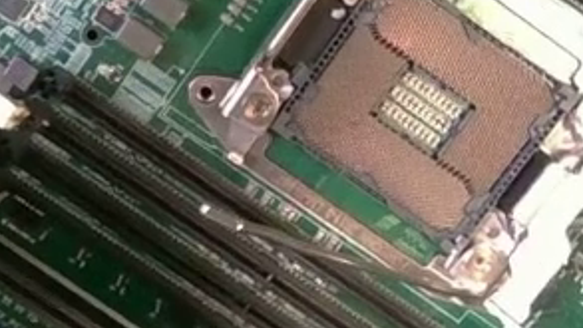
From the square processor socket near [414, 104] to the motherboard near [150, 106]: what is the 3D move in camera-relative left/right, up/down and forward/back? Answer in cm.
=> 6.8 centimetres to the left, 0.1 centimetres down, 0.3 centimetres forward.
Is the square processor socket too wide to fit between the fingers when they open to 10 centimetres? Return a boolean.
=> False
